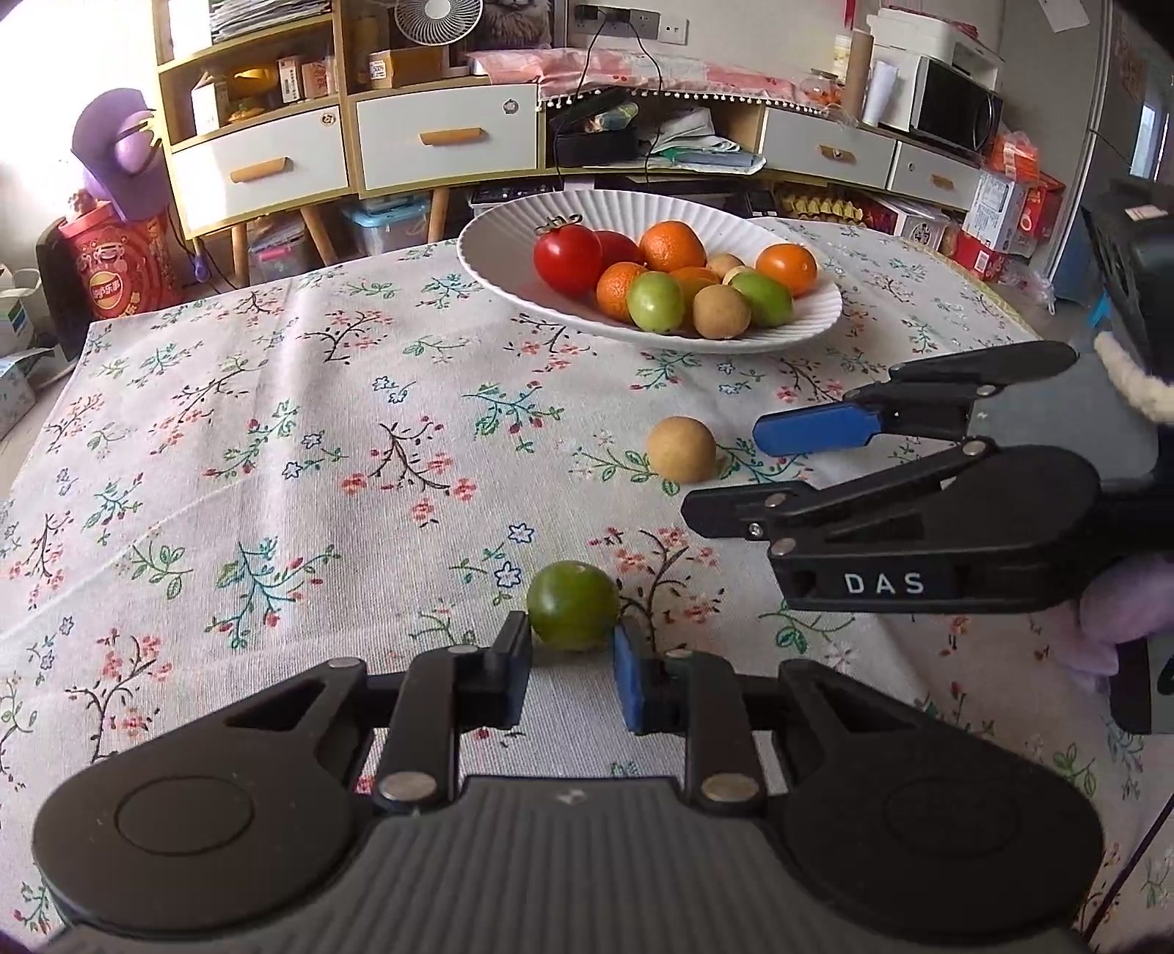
Operator: Suppose we store range-from-camera for the large orange at pixel (x=670, y=246) and the green fruit at pixel (x=572, y=601). Which gets the minimum of the two ranges, the green fruit at pixel (x=572, y=601) or the large orange at pixel (x=670, y=246)?
Robot: the green fruit
Operator: Which is safer from a crop that removes the top part of the photo, the large orange at pixel (x=670, y=246) or the green fruit at pixel (x=572, y=601)?
Robot: the green fruit
